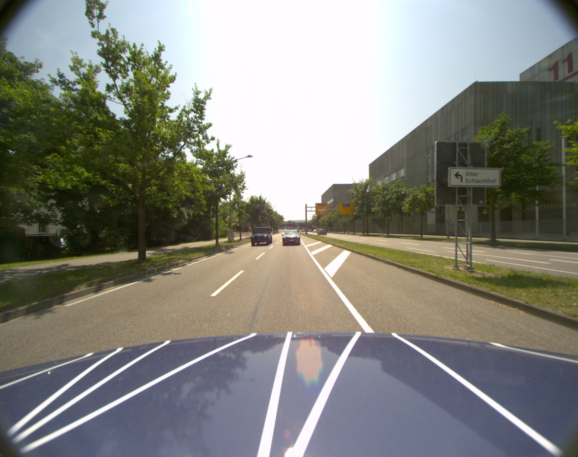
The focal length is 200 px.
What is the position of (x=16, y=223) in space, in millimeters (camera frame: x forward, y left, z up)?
(13268, 17910, 446)

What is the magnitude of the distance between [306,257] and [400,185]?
34578 mm

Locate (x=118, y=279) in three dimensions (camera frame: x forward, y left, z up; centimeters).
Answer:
(670, 565, -159)

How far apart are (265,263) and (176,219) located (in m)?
15.3

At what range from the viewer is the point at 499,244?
17.4 meters

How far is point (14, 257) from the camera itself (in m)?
13.5

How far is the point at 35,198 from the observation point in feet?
39.2

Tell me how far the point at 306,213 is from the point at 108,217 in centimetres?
4129

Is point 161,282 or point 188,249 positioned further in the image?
point 188,249

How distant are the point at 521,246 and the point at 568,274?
502 inches

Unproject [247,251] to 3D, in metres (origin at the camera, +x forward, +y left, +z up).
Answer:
(15.71, 3.28, -1.62)

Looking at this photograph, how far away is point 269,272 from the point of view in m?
7.93

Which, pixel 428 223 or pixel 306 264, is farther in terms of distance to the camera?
pixel 428 223

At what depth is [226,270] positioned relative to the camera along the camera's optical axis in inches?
342

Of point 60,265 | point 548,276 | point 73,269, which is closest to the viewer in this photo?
point 548,276

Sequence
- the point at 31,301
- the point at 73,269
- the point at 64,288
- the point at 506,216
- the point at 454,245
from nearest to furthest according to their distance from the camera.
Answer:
1. the point at 31,301
2. the point at 64,288
3. the point at 73,269
4. the point at 454,245
5. the point at 506,216

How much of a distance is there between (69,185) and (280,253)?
1097cm

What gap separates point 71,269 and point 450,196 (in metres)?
14.6

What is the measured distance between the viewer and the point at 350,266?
8744mm

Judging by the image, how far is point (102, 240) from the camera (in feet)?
65.7

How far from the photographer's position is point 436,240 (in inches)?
967

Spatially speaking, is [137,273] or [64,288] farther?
[137,273]

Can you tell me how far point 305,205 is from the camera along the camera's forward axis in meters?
52.1
